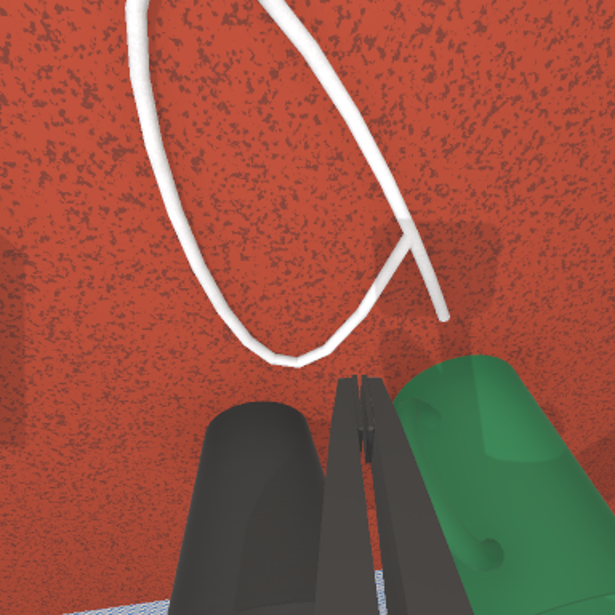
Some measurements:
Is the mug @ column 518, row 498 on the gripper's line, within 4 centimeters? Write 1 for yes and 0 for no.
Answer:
0
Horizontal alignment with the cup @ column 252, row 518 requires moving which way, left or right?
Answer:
Confirmed: left.
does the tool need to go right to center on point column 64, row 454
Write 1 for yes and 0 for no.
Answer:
0
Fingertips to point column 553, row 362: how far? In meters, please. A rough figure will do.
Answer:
0.19 meters from the fingertips.
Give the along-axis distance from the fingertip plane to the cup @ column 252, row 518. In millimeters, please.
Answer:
It's 13 millimeters.
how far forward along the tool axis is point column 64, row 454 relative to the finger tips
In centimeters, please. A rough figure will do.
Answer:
6 centimeters in the pointing direction.
